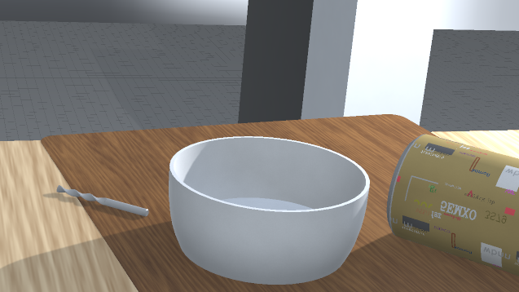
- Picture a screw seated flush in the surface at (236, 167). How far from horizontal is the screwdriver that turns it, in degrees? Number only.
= 6
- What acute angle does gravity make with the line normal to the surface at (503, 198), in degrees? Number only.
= 55
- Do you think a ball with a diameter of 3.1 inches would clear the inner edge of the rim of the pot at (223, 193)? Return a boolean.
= True
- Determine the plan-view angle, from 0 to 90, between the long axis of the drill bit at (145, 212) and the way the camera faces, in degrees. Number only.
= 68
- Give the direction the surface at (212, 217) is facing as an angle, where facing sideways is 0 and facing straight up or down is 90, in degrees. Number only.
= 2
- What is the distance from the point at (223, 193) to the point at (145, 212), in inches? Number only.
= 2.3
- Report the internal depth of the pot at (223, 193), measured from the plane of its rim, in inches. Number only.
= 1.7
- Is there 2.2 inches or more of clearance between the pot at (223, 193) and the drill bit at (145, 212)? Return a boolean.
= False
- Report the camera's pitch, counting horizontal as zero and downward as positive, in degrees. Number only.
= 20
